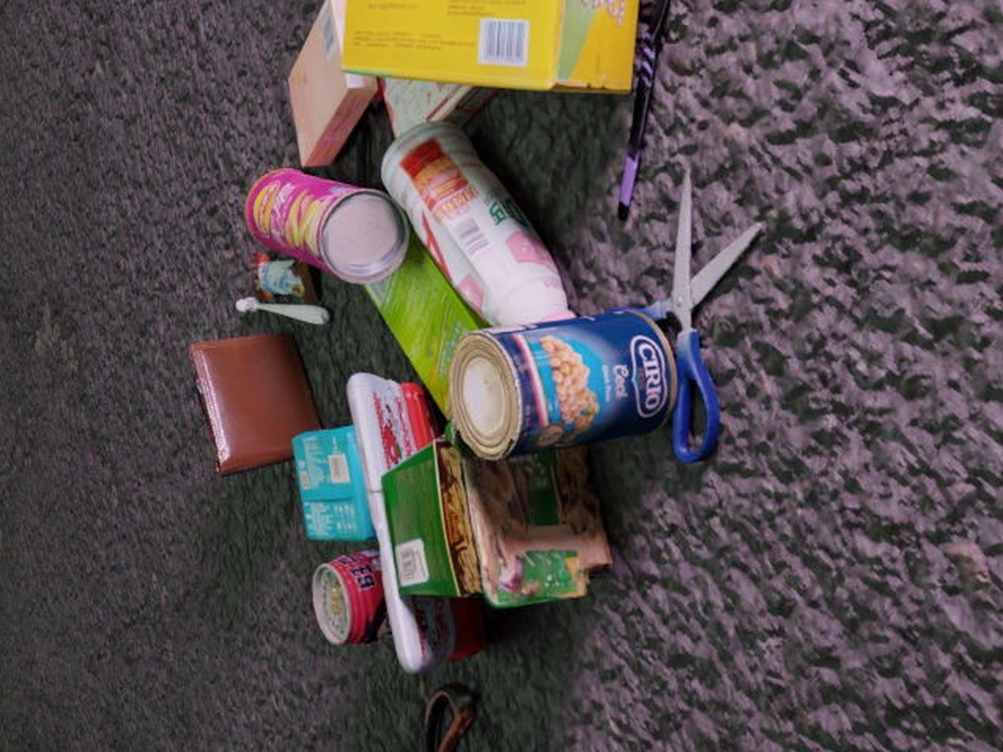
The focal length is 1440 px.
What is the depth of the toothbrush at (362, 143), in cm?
115.6
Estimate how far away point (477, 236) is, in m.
0.928
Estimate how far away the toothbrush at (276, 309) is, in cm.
131.7
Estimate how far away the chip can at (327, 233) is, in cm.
112.4
